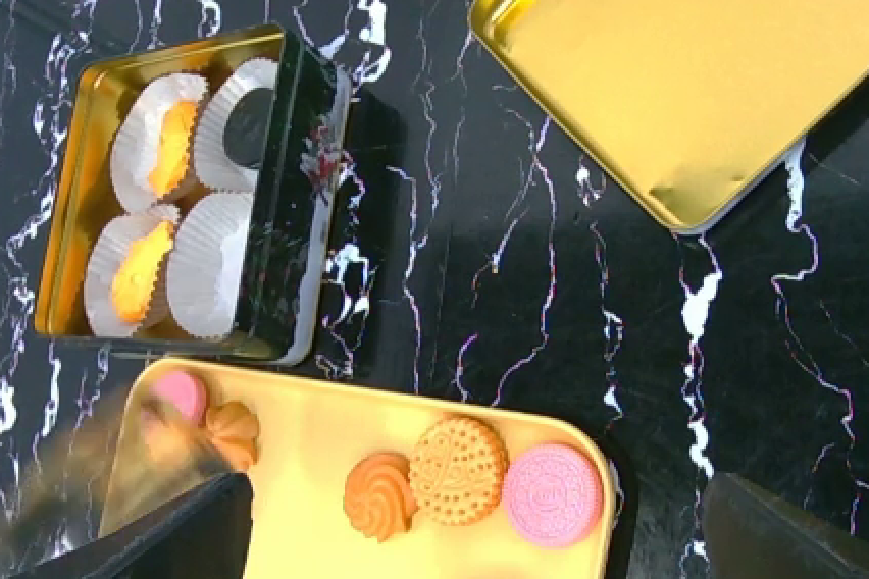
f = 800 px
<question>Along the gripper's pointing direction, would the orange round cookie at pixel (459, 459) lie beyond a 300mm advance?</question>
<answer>no</answer>
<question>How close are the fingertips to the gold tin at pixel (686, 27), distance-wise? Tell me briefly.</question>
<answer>About 284mm.</answer>
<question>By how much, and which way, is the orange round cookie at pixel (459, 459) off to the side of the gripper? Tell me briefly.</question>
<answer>That's 8mm to the left.</answer>
